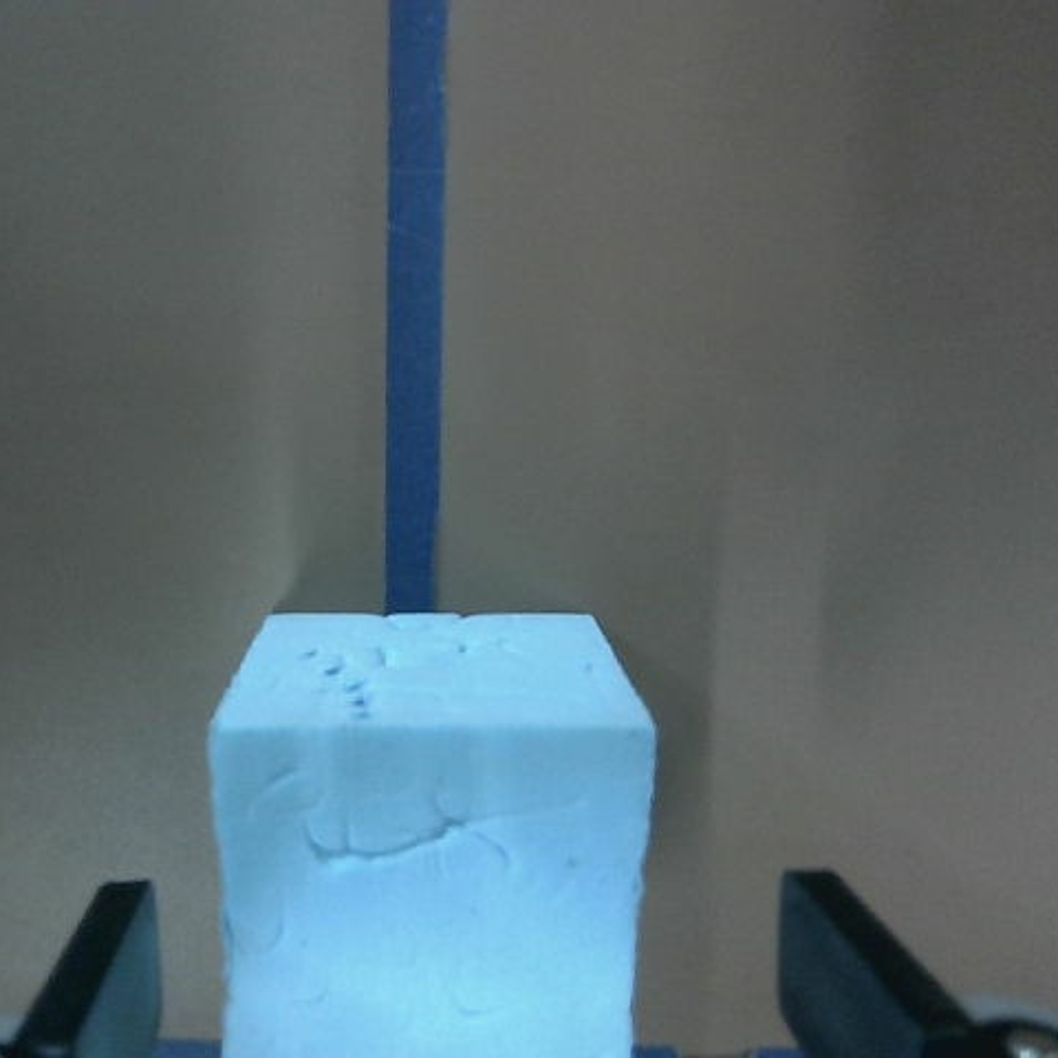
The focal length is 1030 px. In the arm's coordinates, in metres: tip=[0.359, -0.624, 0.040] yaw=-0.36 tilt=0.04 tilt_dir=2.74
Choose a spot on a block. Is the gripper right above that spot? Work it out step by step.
Block: at (433, 781)
Spot straight below the gripper: (461, 898)
Gap right in the picture ≈ -0.004 m
Gap up in the picture ≈ 0.026 m
Picture right, in the arm's axes = (cos(yaw), sin(yaw)) = (cos(-0.36), sin(-0.36)) = (0.936, -0.352)
Picture up, in the arm's axes = (-sin(yaw), cos(yaw)) = (0.352, 0.936)
Move = gap right · picture right + gap up · picture up = -0.004 · (0.936, -0.352) + 0.026 · (0.352, 0.936) = (0.005, 0.026) m
Target = tip + move = (0.359, -0.624) + (0.005, 0.026) = (0.364, -0.598) m
Distance to move = √(0.005² + 0.026²) = 0.026 m
Lined up (within 0.02 m)? 0.026 ≥ 0.02, so no
